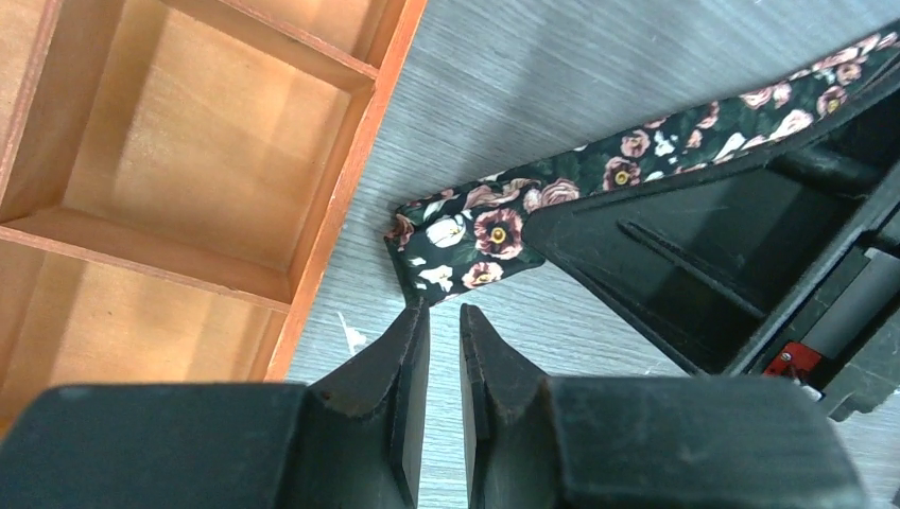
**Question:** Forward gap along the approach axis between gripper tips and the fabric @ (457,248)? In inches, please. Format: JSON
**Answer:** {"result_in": 1.8}

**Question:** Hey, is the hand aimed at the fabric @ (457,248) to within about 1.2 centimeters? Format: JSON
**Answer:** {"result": false}

